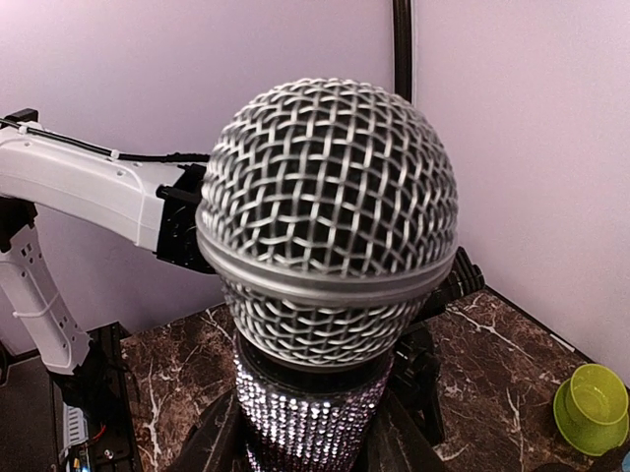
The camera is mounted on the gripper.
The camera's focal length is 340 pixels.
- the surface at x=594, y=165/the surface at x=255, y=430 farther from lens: The surface at x=594, y=165
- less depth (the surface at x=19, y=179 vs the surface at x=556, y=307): The surface at x=19, y=179
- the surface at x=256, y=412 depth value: 7 centimetres
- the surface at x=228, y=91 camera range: 54 centimetres
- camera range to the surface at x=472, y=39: 51 centimetres
